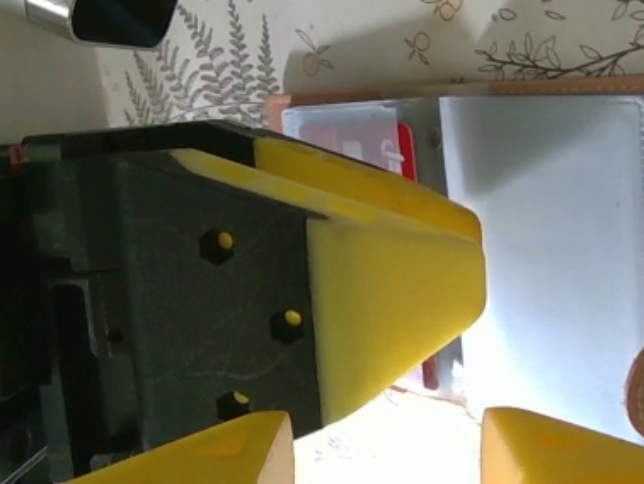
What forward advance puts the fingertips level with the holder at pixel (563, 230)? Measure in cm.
7.7 centimeters
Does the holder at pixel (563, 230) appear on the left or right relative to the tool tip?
right
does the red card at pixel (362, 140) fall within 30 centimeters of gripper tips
yes
